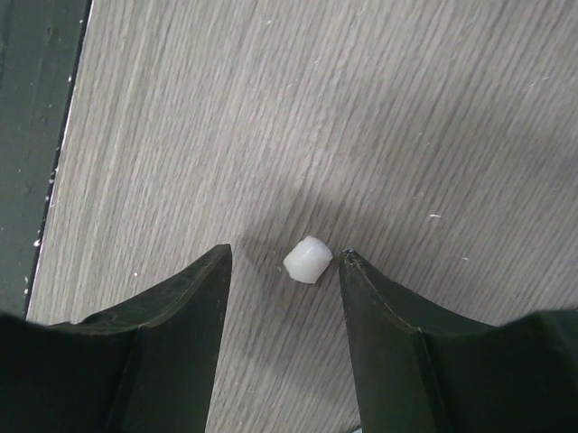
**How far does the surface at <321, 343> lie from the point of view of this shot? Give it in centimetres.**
Depth: 16.1 centimeters.

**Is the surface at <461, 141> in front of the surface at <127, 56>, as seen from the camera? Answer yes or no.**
Yes.

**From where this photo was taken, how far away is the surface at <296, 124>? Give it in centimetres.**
Estimated at 14.7 centimeters.

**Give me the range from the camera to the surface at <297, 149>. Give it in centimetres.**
14.9 centimeters or so.

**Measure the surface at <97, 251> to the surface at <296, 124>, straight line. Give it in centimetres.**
Roughly 12.1 centimeters in a straight line.

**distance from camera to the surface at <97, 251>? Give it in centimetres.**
18.1 centimeters.

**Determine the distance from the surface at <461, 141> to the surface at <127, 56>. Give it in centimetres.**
approx 14.7 centimeters

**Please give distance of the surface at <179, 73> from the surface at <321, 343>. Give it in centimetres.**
Looks like 13.6 centimeters.

